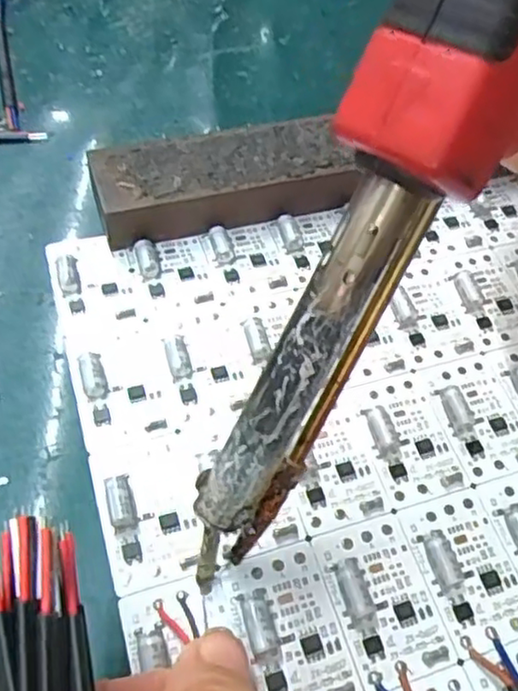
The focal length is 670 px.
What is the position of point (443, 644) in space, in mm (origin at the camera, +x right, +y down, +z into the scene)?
(46, 75, 168)

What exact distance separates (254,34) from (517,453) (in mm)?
220

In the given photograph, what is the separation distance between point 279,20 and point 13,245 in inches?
6.80

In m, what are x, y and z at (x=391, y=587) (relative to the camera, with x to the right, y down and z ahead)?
(0.035, 0.063, 0.175)

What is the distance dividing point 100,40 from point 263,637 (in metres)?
0.26

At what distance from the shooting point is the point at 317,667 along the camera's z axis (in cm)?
16.3

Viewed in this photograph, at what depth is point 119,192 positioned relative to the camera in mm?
221

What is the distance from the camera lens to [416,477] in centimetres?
19.2

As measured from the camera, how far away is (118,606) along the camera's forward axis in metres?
0.17

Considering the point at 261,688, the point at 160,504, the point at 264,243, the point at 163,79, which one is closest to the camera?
the point at 261,688

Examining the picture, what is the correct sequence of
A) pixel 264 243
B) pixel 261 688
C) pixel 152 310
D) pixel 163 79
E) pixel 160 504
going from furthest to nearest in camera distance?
pixel 163 79, pixel 264 243, pixel 152 310, pixel 160 504, pixel 261 688

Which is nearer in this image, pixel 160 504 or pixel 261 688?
pixel 261 688

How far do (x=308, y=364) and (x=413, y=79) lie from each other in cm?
5.8

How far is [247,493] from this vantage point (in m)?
0.15

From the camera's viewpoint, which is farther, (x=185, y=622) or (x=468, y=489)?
(x=468, y=489)

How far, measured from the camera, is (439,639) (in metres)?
0.17

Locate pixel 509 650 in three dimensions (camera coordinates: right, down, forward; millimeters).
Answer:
(63, 77, 169)

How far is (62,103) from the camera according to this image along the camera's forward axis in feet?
0.88

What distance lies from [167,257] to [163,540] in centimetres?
9.7

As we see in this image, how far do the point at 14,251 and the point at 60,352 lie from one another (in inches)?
1.83

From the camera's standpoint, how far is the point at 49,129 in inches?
10.27

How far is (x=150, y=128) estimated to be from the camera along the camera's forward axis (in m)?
0.27
